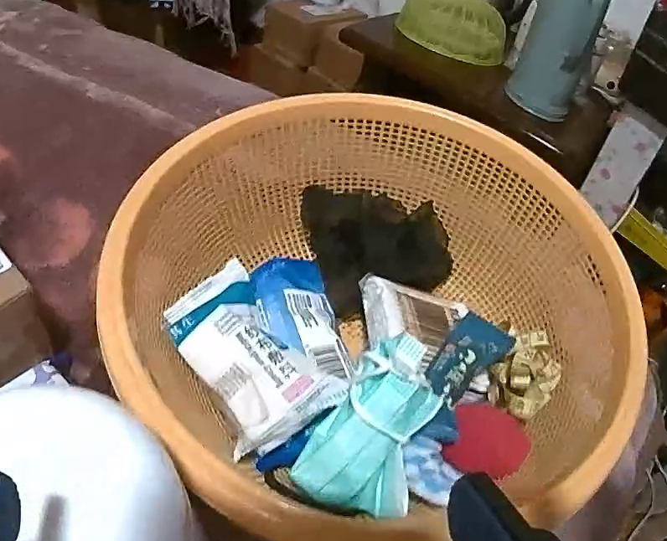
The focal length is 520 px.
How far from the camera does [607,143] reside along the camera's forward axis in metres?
0.748

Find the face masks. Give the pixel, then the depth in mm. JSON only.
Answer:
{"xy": [363, 440], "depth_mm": 221}

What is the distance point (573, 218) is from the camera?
28.8cm

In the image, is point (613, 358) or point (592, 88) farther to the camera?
point (592, 88)

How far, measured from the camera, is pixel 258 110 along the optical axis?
307 millimetres

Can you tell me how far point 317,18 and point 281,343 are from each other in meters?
1.337

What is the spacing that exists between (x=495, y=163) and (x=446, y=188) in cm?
4.1

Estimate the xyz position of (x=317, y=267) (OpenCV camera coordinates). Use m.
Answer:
(-0.010, -0.002, 0.329)

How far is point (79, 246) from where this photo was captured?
13.80 inches

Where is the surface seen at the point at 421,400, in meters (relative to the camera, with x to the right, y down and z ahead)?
(0.041, 0.058, 0.231)

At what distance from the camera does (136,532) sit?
0.384 feet

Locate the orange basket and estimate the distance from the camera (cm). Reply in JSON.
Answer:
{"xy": [561, 242], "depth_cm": 29.8}

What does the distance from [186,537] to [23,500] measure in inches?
1.91

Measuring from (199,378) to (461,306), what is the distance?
0.568 feet

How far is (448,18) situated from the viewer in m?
0.978

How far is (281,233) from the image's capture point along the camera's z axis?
1.131ft

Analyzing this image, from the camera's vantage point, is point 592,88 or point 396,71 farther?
point 592,88

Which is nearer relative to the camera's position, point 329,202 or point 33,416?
point 33,416

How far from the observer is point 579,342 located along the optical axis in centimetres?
27.0
